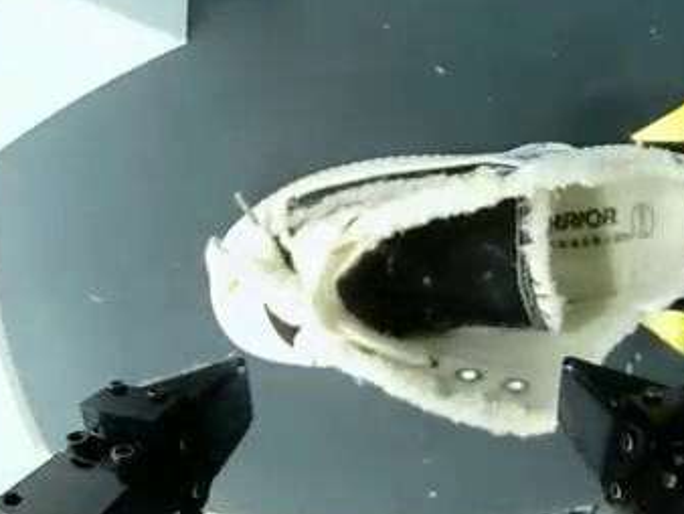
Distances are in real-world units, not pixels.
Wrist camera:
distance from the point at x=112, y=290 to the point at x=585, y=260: 33.5 cm.
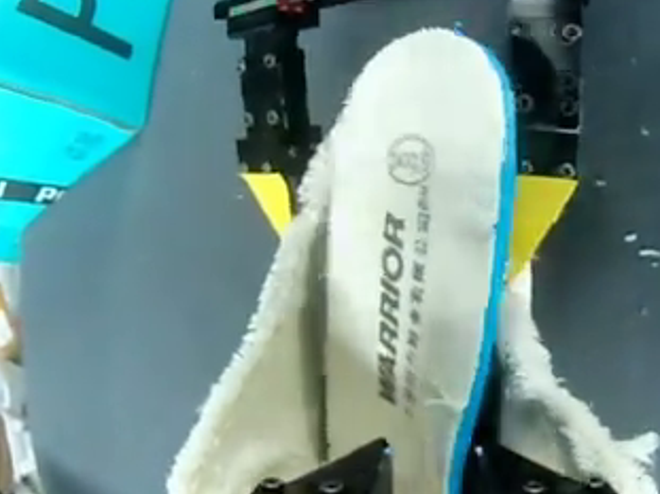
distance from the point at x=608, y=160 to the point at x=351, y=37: 13.8 cm.
